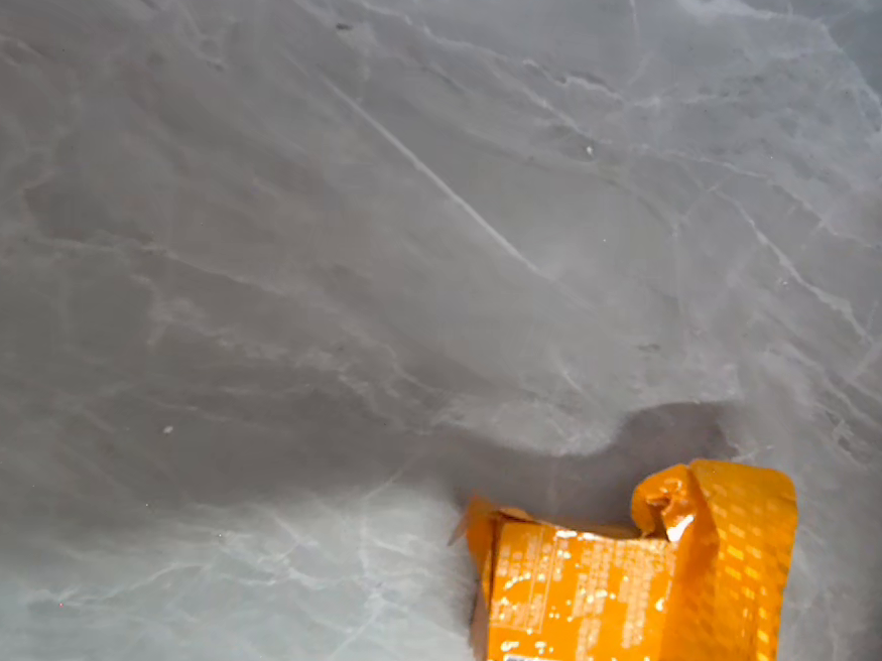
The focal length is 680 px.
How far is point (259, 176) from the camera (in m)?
0.15
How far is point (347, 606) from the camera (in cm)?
15.6
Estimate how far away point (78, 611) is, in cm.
14.4
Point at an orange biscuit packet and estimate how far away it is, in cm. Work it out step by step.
Pixel: (645, 617)
Edge pixels: (482, 601), (777, 635)
Apparent size = √((777 - 482)² + (635 - 601)²) = 297 px
Actual size ≈ 6.8 cm
Distance from the camera = focal length × actual size / apparent size = 680 × 6.8 / 297 = 15.6 cm
